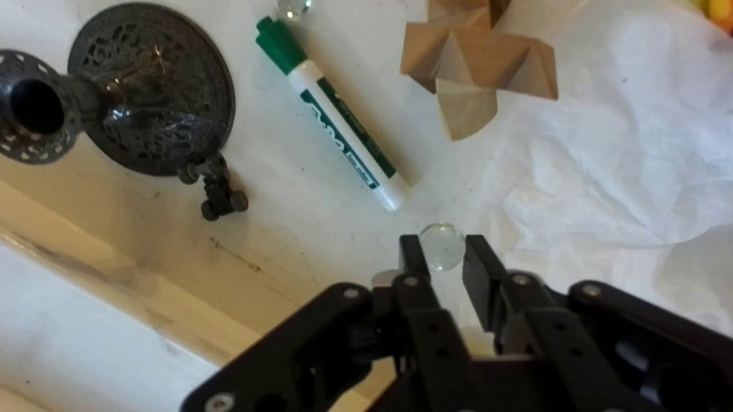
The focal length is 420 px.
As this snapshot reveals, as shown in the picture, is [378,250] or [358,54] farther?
[378,250]

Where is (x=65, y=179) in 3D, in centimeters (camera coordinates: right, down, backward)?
(-18.9, -1.9, -26.1)

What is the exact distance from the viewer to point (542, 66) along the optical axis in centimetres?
16.4

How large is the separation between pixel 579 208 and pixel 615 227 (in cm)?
2.2

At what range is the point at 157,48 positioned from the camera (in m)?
0.22

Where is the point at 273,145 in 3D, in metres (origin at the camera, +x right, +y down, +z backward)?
(-0.056, -0.037, -0.244)

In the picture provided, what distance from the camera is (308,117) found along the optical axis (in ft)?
0.78

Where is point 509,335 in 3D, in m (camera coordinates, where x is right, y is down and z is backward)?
(0.039, 0.036, -0.118)

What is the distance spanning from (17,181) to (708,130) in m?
0.39

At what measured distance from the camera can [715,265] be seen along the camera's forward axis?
0.23 meters

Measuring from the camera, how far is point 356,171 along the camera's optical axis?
24.4 cm

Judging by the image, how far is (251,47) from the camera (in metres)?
0.23

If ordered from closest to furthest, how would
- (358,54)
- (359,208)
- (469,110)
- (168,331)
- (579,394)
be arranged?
(579,394) < (469,110) < (168,331) < (358,54) < (359,208)

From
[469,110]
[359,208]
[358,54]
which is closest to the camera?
[469,110]

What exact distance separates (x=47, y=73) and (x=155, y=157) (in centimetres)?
8.9

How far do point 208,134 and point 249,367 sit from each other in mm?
180

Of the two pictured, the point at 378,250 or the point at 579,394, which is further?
the point at 378,250

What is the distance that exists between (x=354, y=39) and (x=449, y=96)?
0.07 metres

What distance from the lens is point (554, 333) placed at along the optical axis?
0.10m

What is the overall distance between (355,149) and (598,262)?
0.15 m

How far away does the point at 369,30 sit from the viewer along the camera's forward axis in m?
0.22

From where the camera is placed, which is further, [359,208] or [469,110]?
[359,208]

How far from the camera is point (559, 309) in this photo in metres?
0.10
